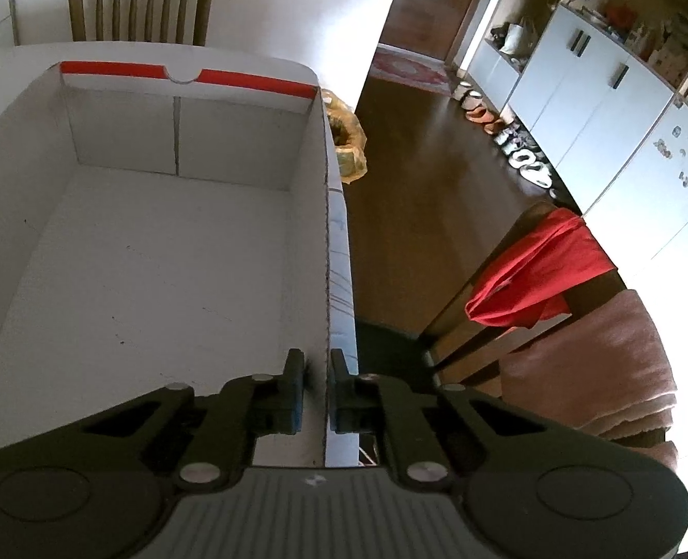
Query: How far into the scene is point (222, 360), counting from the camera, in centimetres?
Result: 22.3
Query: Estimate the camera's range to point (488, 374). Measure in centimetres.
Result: 53.2
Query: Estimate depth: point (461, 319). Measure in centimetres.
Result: 57.8
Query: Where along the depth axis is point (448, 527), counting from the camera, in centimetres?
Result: 4.4
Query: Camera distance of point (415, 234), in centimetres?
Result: 143.0
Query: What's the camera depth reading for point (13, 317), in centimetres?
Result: 18.5
